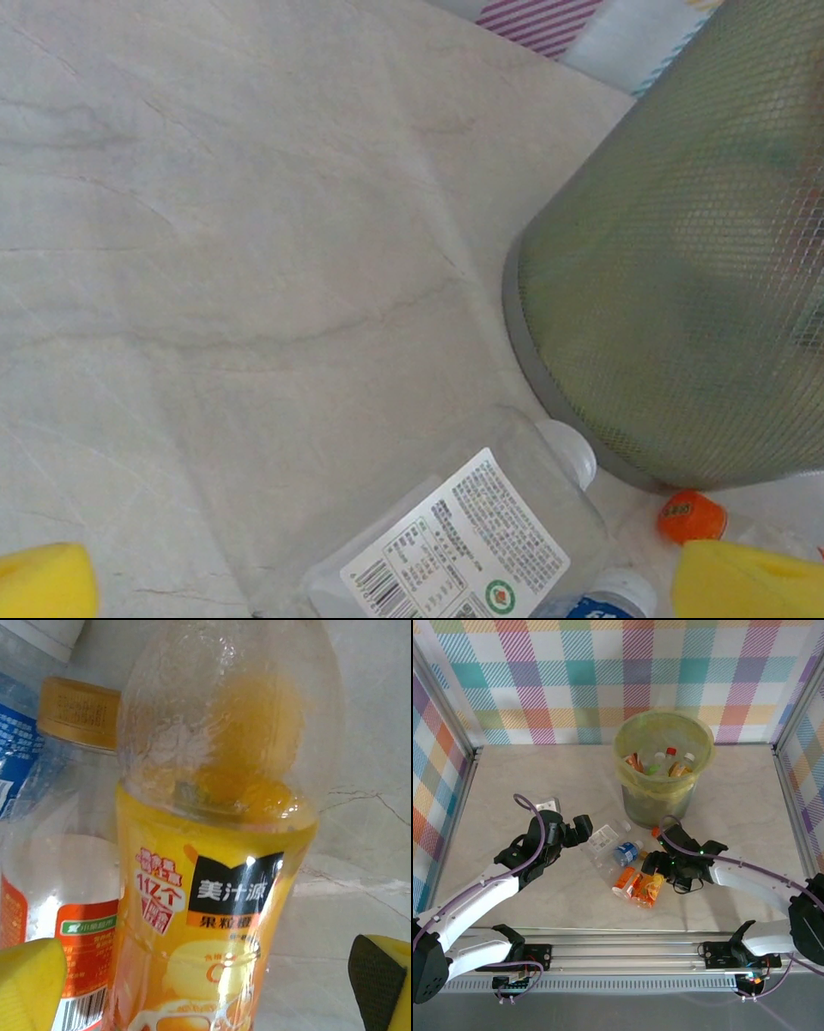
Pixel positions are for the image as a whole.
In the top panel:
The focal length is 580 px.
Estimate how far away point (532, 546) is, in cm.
23.5
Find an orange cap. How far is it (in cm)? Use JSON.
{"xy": [690, 515], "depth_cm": 31.1}
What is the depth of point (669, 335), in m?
0.260
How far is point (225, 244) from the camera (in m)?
0.297
